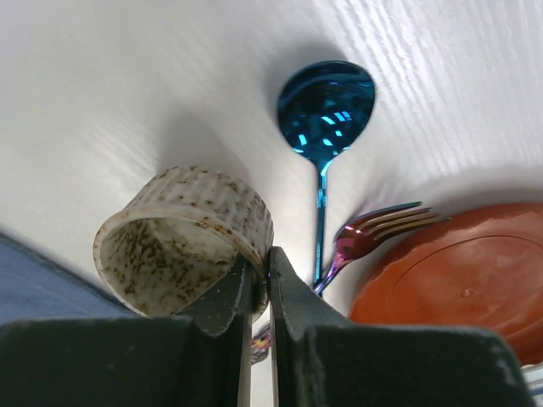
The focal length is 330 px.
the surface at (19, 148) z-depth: 15.2 centimeters
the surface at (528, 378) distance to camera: 29.0 centimeters
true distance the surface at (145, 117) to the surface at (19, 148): 6.3 centimeters
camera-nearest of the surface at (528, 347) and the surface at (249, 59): The surface at (249, 59)
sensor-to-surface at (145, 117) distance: 14.5 centimeters
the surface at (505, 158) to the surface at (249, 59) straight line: 13.3 centimeters
